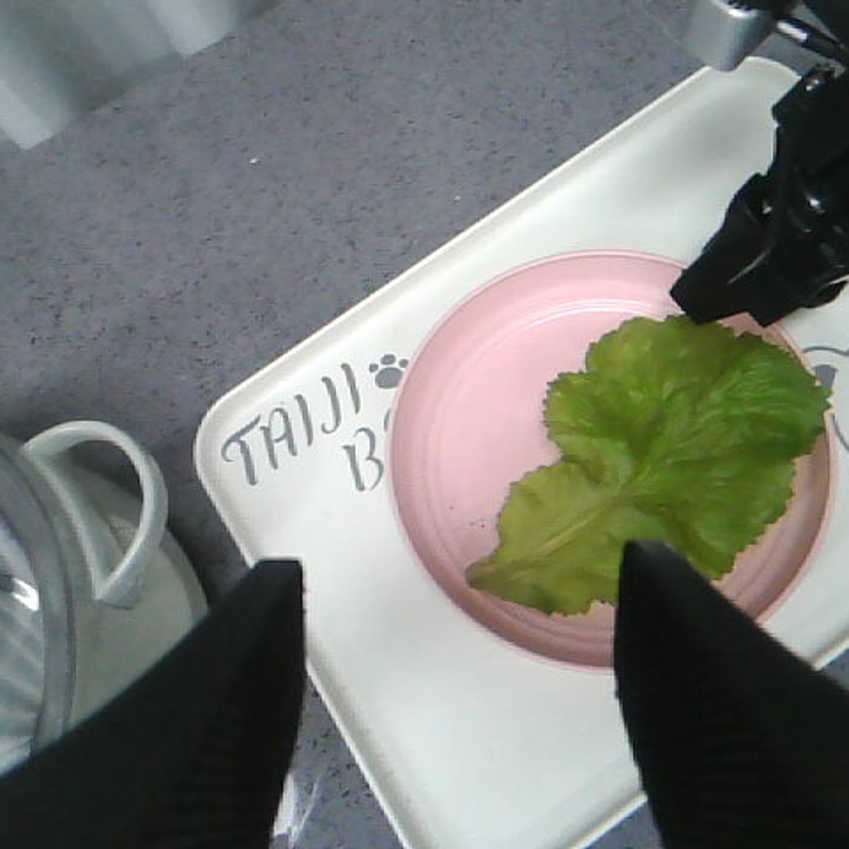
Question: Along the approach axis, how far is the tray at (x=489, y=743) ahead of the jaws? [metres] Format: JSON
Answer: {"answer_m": 0.19}

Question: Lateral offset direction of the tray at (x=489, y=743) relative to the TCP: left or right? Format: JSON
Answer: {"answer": "right"}

